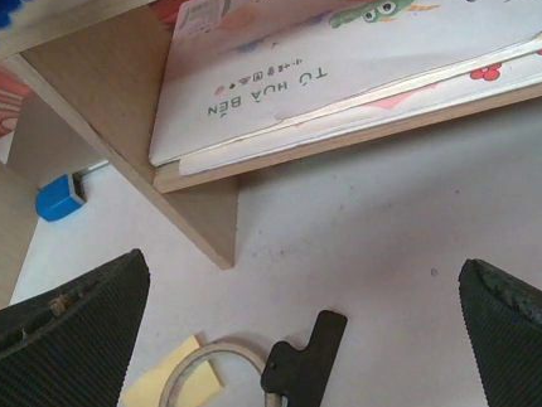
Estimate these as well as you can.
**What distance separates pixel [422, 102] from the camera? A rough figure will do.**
0.28 m or so.

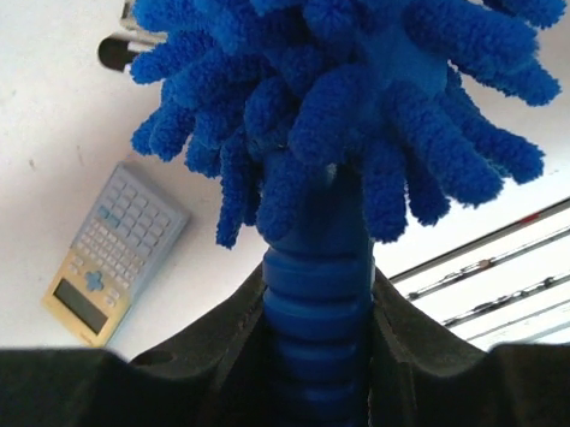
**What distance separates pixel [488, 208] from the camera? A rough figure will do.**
0.33 m or so.

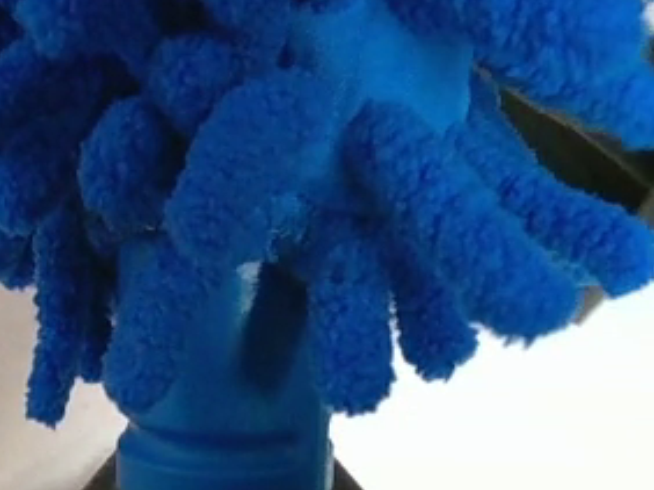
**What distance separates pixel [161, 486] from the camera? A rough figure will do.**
0.10 m or so.

